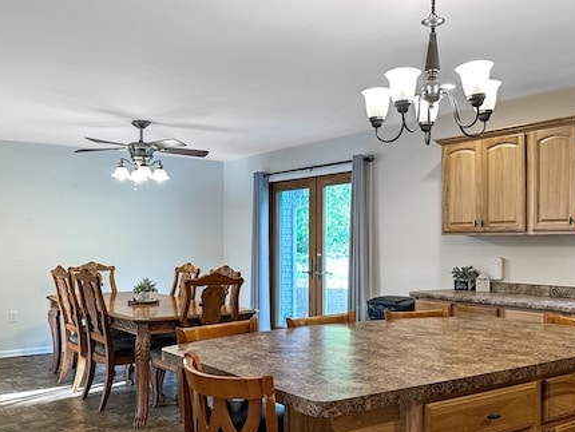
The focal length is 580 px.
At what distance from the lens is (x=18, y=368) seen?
5.66 metres

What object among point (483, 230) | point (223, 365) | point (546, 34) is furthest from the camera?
point (483, 230)

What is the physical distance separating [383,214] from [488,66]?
11.1 feet

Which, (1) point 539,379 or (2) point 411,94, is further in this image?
(2) point 411,94

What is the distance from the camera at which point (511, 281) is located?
475cm

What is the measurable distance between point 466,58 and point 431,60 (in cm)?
135

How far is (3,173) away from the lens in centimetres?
627

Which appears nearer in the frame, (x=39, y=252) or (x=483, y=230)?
(x=483, y=230)

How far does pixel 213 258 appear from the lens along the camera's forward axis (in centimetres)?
797

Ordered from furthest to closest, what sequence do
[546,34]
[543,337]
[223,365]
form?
[546,34] → [543,337] → [223,365]

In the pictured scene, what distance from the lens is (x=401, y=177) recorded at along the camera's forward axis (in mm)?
5642

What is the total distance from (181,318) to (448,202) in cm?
237

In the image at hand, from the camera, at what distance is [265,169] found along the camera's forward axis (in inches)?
290

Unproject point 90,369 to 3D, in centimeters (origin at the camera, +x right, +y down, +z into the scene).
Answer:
(-160, 125, 461)

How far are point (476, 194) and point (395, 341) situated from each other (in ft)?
8.61

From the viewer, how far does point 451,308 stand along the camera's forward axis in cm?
444

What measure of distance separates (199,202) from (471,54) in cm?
490

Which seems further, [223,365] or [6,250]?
[6,250]

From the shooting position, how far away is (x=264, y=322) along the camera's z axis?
718 cm

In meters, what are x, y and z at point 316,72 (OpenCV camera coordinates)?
(0.19, -0.96, 3.95)

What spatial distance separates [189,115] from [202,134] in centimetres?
92

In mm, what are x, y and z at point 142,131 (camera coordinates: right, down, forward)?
(-1382, -800, 5490)

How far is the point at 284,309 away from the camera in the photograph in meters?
7.20
